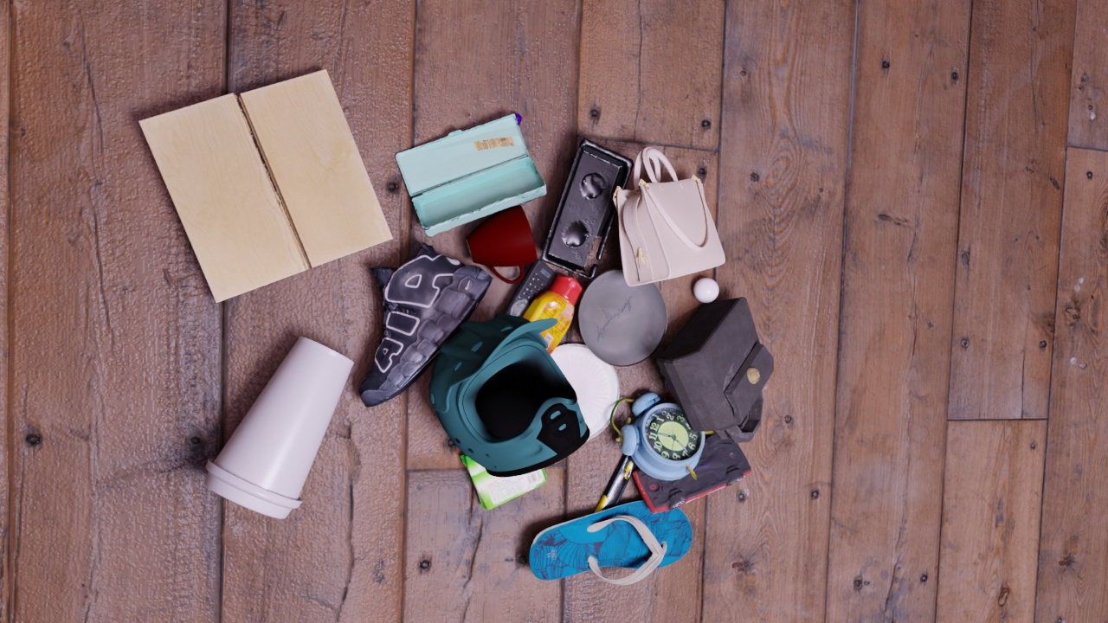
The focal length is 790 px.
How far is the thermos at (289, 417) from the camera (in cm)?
105.8
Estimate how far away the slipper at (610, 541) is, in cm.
123.1
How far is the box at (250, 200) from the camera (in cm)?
107.1
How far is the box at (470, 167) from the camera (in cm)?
114.4
